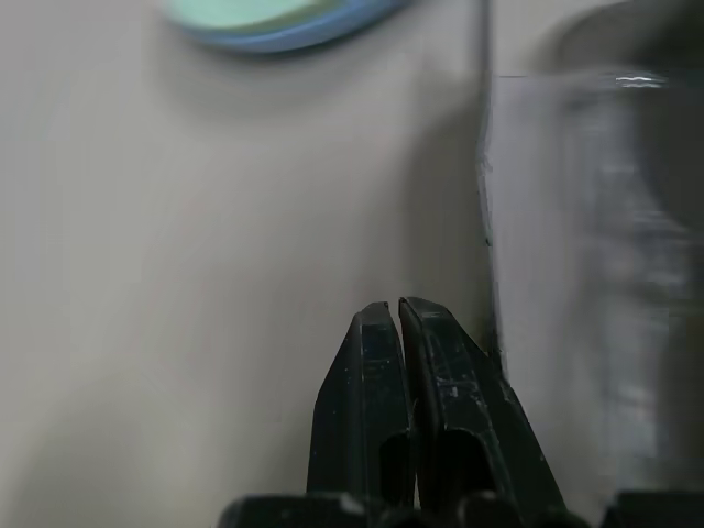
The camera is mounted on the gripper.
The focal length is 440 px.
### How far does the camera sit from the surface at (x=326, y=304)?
14.9 cm

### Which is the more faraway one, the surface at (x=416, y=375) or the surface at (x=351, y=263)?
The surface at (x=351, y=263)

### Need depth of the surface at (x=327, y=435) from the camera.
6.0 cm

